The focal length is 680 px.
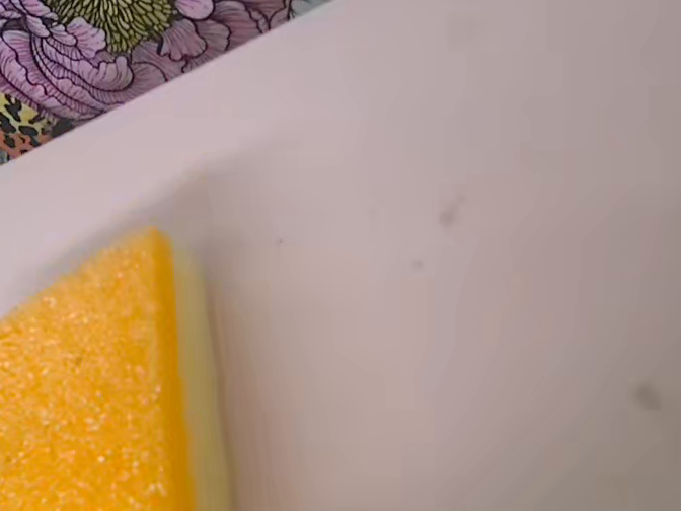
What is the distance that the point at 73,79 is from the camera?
0.562 meters

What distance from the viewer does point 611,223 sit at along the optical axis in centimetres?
11.9

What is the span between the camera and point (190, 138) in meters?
0.181

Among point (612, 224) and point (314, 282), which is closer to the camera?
point (612, 224)

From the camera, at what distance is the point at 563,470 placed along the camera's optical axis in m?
0.102

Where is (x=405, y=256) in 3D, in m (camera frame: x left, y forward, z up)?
(-0.011, 0.132, -0.001)

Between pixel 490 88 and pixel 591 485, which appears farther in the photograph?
pixel 490 88

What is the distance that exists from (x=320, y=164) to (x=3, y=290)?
0.348ft

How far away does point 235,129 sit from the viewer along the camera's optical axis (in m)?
0.174

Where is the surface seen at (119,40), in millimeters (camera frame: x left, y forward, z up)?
(172, 533, 150)

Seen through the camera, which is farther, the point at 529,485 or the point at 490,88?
the point at 490,88

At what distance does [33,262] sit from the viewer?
0.627ft

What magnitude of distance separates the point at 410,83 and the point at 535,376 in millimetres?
66

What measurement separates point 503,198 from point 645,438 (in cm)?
4.5

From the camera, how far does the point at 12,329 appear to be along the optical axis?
146 mm

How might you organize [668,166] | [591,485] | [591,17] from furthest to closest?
1. [591,17]
2. [668,166]
3. [591,485]

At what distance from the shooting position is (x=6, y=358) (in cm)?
14.2

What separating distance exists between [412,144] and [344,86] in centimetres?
2.6

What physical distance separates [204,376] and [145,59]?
465mm

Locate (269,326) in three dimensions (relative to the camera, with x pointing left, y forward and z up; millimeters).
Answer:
(15, 139, -14)

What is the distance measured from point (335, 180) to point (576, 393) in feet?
0.211

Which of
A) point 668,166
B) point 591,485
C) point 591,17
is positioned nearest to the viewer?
point 591,485

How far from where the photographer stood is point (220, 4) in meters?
0.512
